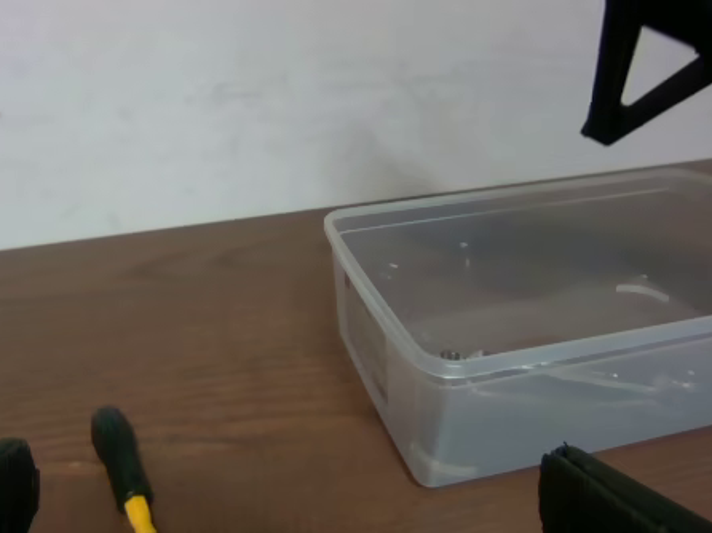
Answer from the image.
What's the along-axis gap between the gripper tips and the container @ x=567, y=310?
30.0 cm

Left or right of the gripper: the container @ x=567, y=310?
right

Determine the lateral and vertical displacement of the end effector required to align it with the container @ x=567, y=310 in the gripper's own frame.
right by 22.7 cm, down by 12.9 cm

